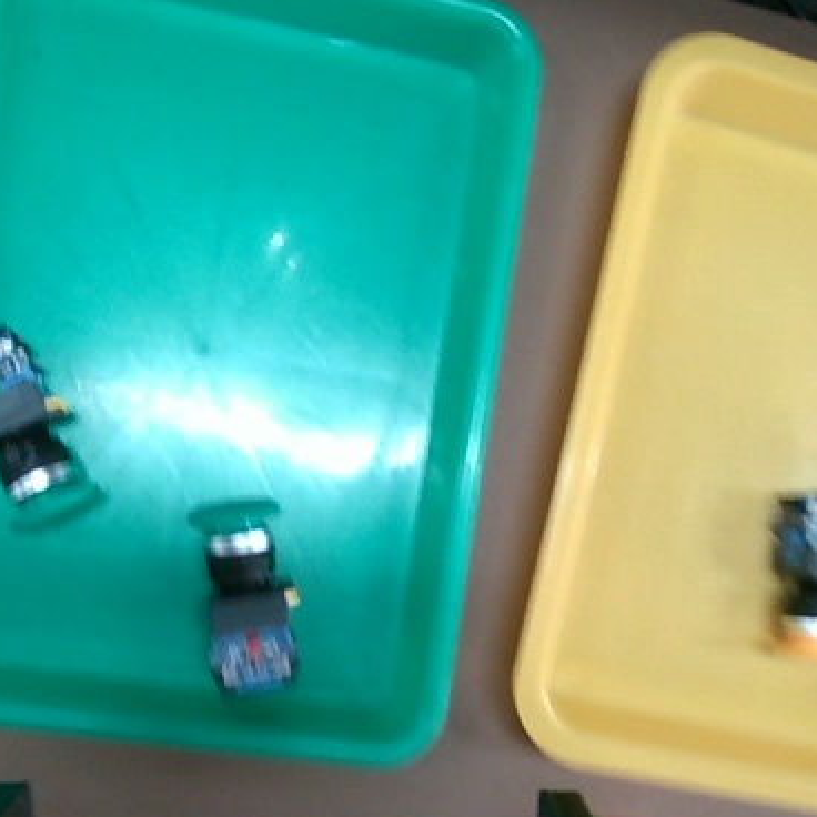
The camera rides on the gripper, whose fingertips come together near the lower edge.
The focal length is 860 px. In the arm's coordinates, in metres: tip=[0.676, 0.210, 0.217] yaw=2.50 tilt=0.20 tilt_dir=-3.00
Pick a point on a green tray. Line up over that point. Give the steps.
Green tray: at (227, 183)
Going straight down, the gripper lands at: (254, 654)
Error right in the image ≈ -0.010 m
Error up in the image ≈ 0.204 m
Image right, in the arm's axes = (cos(yaw), sin(yaw)) = (cos(2.50), sin(2.50)) = (-0.801, 0.598)
Image up, in the arm's axes = (-sin(yaw), cos(yaw)) = (-0.598, -0.801)
Move = error right × image right + error up × image up = -0.010 × (-0.801, 0.598) + 0.204 × (-0.598, -0.801) = (-0.114, -0.169) m
Goal = tip + move = (0.676, 0.210) + (-0.114, -0.169) = (0.562, 0.041) m
Distance to move = √((-0.114)² + (-0.169)²) = 0.204 m
Lined up before moving (within 0.02 m)? 0.204 ≥ 0.02, so no
